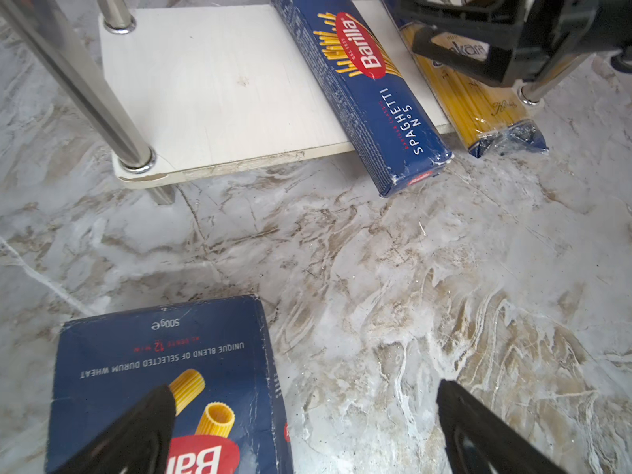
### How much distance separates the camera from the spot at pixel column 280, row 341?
26.1 centimetres.

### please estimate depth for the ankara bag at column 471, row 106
29.9 centimetres.

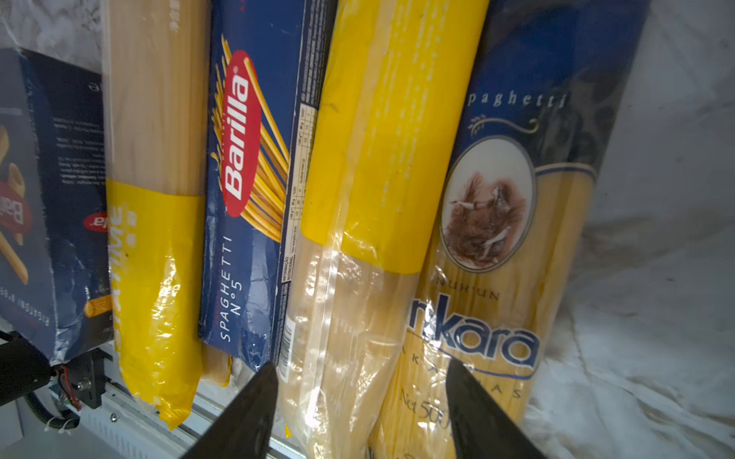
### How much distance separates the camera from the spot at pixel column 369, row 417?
14.2 centimetres.

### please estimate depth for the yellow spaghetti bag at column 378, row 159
11.4 centimetres.

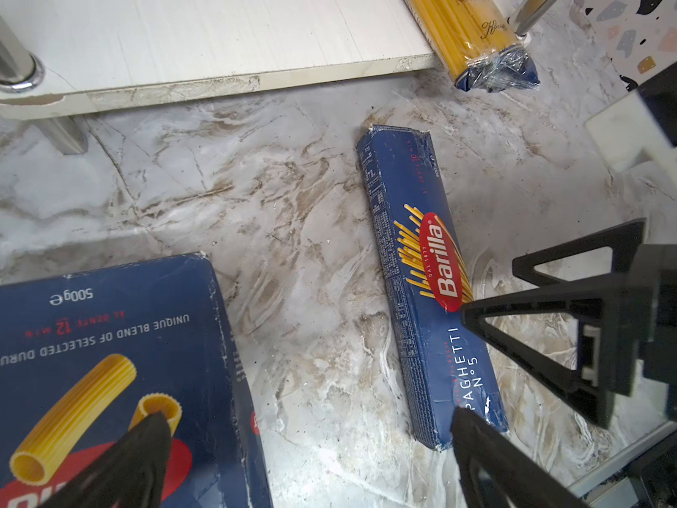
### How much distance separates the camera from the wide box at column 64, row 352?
12.6 centimetres.

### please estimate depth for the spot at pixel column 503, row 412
23.8 centimetres.

